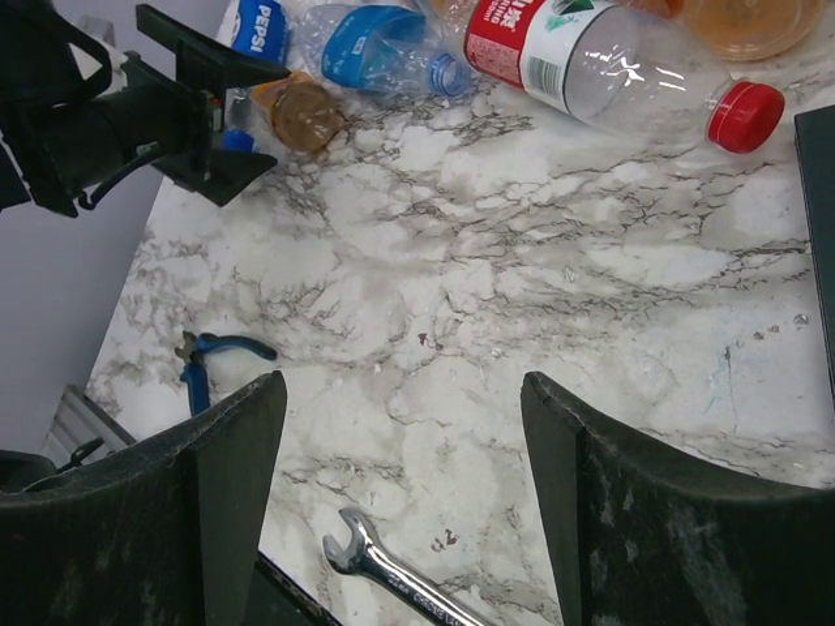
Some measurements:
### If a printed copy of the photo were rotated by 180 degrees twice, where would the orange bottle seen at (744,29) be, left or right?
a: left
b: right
b

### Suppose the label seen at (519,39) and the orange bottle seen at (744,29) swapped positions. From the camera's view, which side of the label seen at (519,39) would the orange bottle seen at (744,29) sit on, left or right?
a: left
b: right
a

